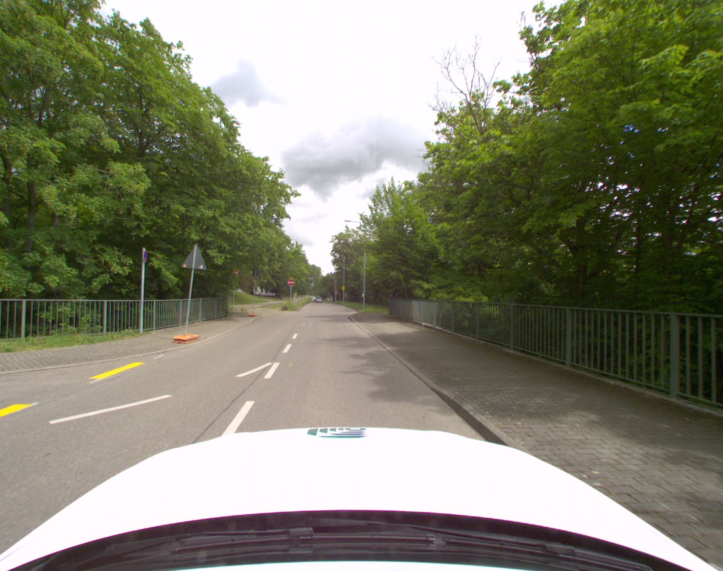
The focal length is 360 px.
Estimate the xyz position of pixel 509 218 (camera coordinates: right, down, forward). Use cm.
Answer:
(313, -142, 808)

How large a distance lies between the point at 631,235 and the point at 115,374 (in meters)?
10.5

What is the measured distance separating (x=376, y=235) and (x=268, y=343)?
1182 cm

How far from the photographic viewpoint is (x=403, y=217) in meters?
19.1

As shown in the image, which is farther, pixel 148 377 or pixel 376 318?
pixel 376 318

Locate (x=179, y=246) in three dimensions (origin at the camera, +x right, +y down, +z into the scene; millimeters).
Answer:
(-8777, -1810, 16646)

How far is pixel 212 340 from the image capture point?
37.0 ft

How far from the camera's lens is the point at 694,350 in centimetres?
695

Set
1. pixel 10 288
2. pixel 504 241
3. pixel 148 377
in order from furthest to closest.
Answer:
pixel 10 288 > pixel 504 241 > pixel 148 377

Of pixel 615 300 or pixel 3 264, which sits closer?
pixel 615 300

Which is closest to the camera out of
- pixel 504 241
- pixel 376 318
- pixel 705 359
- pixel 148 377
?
pixel 148 377

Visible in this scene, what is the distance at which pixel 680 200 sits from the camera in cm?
638

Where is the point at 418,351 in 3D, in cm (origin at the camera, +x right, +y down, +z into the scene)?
(141, 169, 944)

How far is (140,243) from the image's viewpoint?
14632 mm

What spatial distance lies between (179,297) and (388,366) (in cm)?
1266

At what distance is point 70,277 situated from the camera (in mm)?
10572

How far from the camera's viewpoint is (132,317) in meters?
15.1

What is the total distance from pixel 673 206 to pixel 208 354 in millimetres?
9798

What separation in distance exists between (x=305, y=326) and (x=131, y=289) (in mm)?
8732

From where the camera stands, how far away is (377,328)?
1575cm

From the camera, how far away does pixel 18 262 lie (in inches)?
405

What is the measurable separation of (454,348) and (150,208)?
12256 millimetres

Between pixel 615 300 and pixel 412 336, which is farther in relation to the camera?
pixel 412 336
